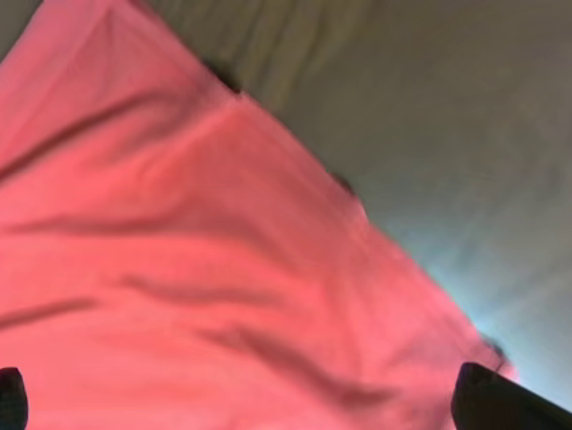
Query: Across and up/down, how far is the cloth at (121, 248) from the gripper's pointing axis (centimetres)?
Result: left 9.1 cm and down 7.7 cm
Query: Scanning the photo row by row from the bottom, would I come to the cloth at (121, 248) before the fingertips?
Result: no
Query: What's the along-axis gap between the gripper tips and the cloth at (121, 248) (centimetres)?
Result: 23.8 cm
